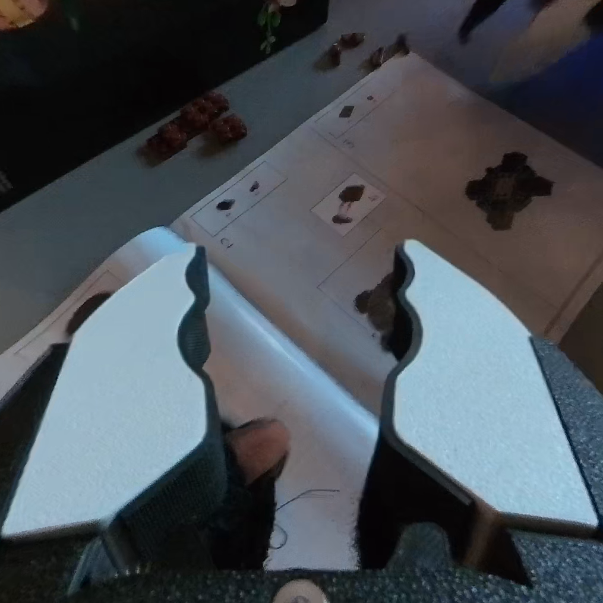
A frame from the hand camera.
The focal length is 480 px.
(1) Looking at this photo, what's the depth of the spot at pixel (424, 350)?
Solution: 0.089 m
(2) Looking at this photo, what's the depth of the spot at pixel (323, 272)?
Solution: 0.234 m
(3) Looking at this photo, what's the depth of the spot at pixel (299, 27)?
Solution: 0.290 m
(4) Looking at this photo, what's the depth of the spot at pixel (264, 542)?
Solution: 0.184 m
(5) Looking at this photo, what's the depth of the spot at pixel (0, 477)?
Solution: 0.069 m
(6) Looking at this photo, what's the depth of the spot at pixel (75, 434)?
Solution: 0.075 m
